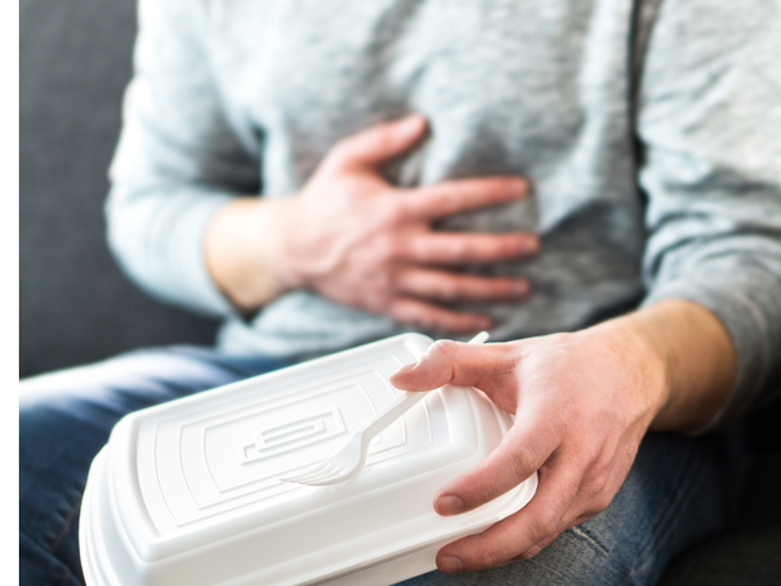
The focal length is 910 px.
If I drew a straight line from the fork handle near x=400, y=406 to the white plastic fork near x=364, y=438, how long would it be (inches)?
about 1.3 inches
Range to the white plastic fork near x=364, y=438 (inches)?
about 21.4 inches
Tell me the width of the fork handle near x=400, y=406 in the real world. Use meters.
about 0.011 meters
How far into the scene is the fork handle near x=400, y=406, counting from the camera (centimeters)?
about 56.3 centimeters
